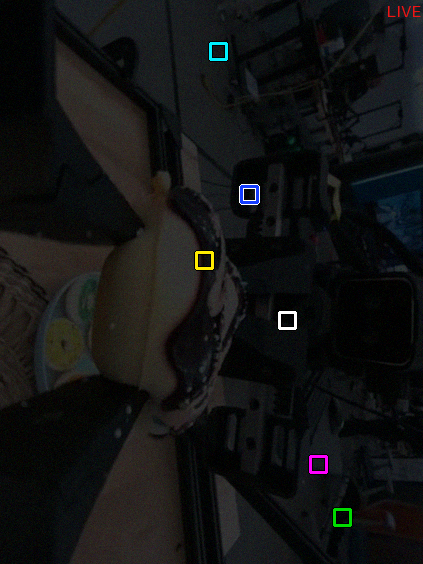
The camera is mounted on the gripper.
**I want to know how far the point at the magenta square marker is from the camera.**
0.930 m

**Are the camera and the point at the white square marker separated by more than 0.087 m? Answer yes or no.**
yes

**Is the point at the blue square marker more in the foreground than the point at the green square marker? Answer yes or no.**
yes

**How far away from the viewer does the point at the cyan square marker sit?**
3.751 m

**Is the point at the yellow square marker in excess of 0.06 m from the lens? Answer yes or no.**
yes

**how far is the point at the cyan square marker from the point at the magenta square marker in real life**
3.952 m

